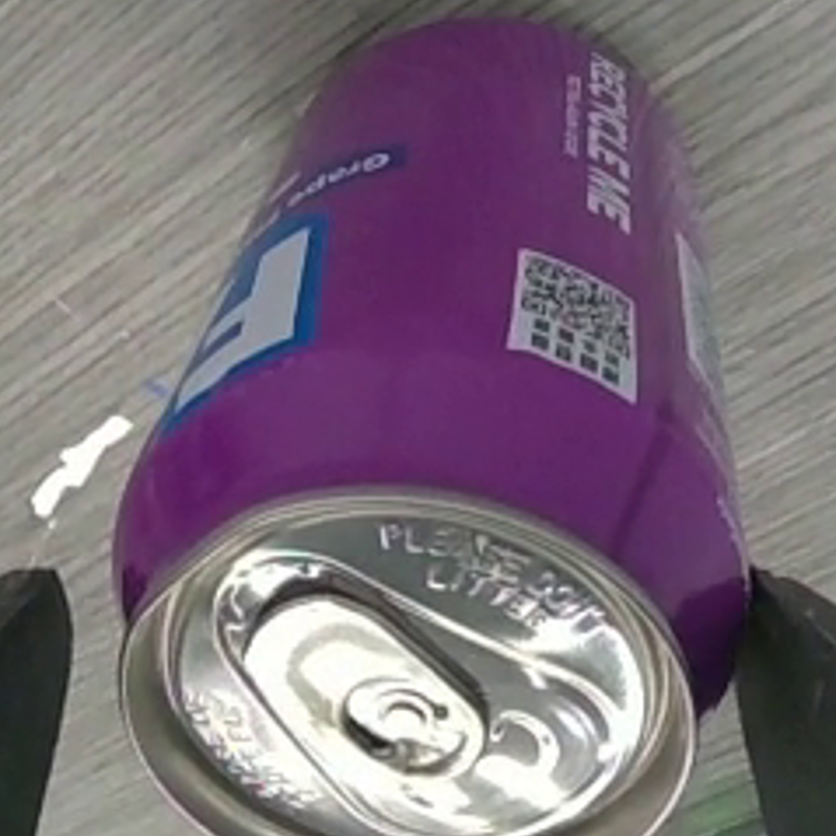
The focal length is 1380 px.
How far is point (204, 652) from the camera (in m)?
0.126
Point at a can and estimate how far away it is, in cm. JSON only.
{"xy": [435, 278], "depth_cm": 13.2}
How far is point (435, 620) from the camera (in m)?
0.121
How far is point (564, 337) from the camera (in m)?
0.127
